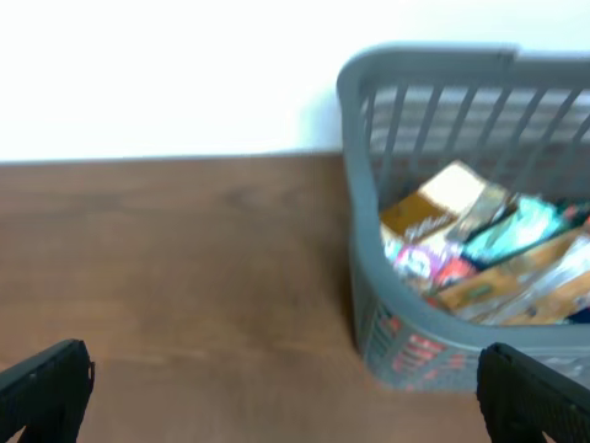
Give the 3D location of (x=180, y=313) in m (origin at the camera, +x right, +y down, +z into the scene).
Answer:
(-0.151, 0.120, 0.519)

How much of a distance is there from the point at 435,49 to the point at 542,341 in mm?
295

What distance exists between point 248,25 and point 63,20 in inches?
9.28

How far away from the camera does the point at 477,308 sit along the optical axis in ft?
1.282

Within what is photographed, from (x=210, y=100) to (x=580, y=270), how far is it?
0.514m

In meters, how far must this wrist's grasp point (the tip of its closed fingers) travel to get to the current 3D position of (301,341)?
0.423

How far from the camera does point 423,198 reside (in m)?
0.407

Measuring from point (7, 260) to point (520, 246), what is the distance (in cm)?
67.2

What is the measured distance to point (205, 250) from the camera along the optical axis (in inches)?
22.74

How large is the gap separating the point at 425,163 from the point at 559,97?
14.8 cm

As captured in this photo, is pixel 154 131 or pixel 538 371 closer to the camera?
pixel 538 371

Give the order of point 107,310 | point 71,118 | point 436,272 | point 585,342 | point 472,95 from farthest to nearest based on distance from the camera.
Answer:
1. point 71,118
2. point 107,310
3. point 436,272
4. point 472,95
5. point 585,342

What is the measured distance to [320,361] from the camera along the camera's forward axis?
48.8 centimetres

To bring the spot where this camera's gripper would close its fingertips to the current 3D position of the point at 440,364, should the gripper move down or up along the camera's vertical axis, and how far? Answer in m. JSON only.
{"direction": "down", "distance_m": 0.084}

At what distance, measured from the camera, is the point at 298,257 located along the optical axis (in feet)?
1.889

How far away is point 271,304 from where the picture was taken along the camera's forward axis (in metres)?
0.530

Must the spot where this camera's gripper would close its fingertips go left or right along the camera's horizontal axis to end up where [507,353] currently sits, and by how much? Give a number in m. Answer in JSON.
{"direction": "right", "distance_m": 0.048}

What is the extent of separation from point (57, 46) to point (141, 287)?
343 millimetres

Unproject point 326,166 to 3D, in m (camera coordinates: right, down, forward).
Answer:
(0.053, -0.093, 0.686)

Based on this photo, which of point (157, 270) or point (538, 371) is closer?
point (538, 371)

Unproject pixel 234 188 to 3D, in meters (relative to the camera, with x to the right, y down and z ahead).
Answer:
(-0.100, -0.053, 0.649)

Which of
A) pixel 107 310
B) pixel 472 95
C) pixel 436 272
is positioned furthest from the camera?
pixel 107 310

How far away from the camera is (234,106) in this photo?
2.027 ft

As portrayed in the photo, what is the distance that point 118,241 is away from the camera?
581mm

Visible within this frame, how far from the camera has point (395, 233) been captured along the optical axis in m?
0.460

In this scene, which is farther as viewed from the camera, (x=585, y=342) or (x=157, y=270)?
(x=157, y=270)

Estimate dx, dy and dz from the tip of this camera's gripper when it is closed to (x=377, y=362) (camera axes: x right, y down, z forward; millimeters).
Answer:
(87, 108, 310)
